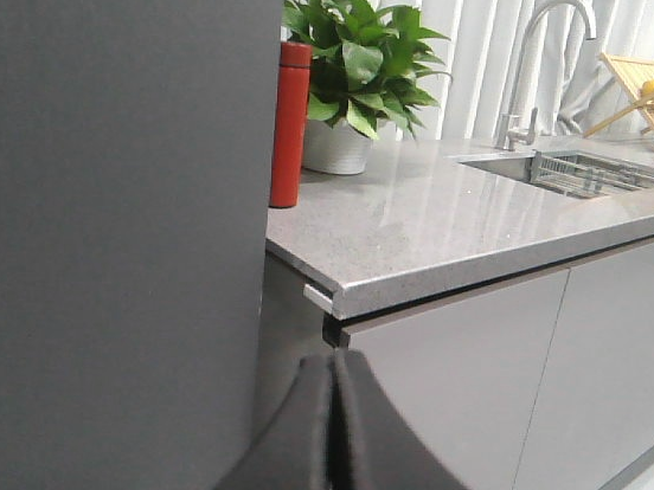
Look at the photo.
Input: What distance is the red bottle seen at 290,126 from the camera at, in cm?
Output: 81.7 centimeters
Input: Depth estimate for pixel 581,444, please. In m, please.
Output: 1.242 meters
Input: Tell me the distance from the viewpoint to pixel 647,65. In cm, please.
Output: 202.4 centimeters
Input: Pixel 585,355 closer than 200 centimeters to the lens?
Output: Yes
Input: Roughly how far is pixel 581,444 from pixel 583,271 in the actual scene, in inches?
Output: 18.5 inches
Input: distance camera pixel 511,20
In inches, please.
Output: 62.0 inches
